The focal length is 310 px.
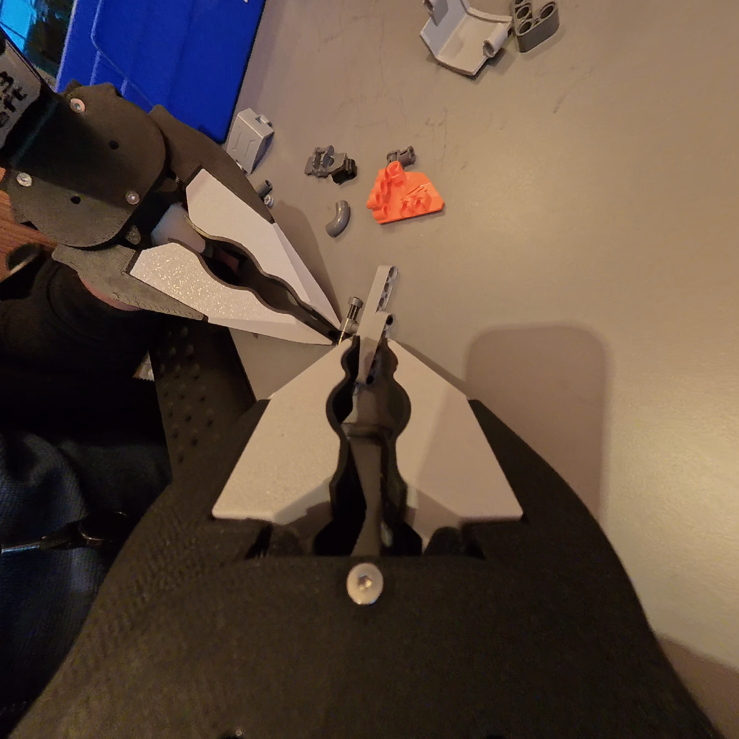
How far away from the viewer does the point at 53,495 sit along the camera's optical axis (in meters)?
0.21

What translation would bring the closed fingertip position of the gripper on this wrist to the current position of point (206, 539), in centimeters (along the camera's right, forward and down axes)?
(-3.1, -9.4, 4.7)

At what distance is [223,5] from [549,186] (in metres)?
0.34

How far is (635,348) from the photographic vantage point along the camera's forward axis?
0.10 metres

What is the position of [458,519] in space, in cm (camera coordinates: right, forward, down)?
(1.8, 6.3, 3.1)

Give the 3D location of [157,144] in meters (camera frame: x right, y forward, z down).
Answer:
(-0.099, 0.145, -0.105)

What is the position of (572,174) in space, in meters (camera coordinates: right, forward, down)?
(0.079, 0.120, -0.076)

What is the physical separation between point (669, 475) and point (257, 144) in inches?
12.67

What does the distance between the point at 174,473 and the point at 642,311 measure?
294 mm

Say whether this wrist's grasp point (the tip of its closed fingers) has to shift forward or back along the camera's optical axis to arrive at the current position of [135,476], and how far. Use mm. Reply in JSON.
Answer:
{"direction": "forward", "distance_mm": 111}

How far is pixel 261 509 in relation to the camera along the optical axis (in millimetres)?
64

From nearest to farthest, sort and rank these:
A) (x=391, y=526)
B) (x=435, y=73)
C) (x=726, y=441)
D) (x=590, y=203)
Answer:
(x=726, y=441)
(x=590, y=203)
(x=391, y=526)
(x=435, y=73)

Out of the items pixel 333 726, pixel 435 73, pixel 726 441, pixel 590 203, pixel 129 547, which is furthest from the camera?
pixel 435 73

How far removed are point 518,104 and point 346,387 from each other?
0.482ft

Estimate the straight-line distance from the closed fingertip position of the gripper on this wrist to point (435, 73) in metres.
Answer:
0.15

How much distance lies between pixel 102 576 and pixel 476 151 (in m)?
0.32

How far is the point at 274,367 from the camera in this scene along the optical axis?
0.711 feet

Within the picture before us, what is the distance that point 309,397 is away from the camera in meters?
0.10

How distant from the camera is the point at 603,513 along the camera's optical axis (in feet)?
0.33

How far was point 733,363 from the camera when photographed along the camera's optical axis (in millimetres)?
89

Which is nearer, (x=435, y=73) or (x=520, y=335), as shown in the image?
(x=520, y=335)

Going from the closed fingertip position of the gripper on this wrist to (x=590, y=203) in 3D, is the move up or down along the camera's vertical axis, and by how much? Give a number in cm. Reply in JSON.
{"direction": "up", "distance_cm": 4.7}

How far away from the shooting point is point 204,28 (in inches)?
10.42

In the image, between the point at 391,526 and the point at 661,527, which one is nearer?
the point at 661,527

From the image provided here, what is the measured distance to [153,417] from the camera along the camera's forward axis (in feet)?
1.04

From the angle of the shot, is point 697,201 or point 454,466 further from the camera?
point 697,201

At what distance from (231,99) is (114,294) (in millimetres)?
269
